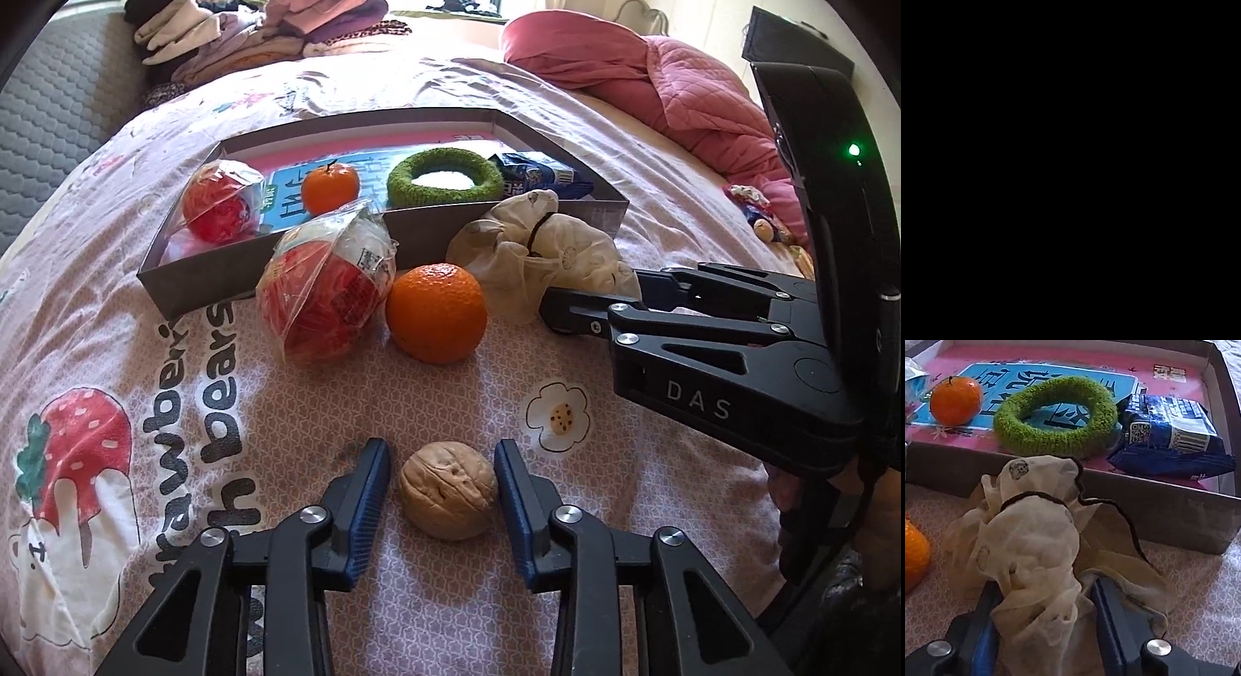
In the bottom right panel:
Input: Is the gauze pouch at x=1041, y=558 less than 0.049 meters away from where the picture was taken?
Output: No
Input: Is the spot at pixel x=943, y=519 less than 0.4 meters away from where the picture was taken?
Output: Yes
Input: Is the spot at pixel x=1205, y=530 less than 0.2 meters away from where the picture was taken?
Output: Yes
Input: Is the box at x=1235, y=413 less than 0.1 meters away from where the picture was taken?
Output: No
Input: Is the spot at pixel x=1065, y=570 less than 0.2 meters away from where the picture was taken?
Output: Yes
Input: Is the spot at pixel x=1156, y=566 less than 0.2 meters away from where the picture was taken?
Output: Yes
